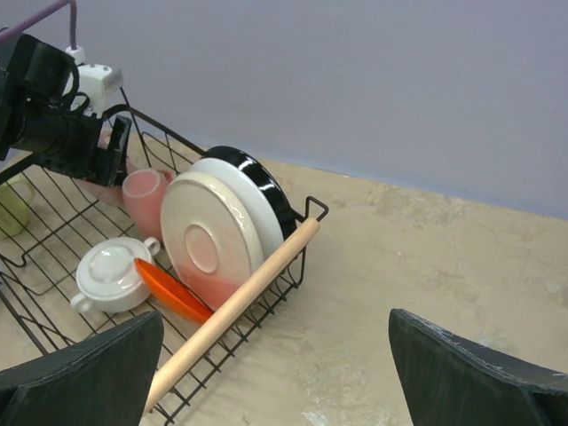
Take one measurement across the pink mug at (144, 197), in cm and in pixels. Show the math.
Physical size ≈ 9.7 cm
Edge pixels: (139, 229), (149, 168)
Apparent size = √((149 − 139)² + (229 − 168)²) = 62 px
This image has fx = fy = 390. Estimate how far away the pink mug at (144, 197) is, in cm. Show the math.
Depth = focal length × physical size ÷ apparent size = 390 × 9.7 ÷ 62 = 61.0 cm
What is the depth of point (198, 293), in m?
0.568
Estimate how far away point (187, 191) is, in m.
0.509
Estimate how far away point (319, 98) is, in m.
0.642
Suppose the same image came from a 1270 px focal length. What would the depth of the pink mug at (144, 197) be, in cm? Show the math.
Depth = focal length × physical size ÷ apparent size = 1270 × 9.7 ÷ 62 = 198.7 cm
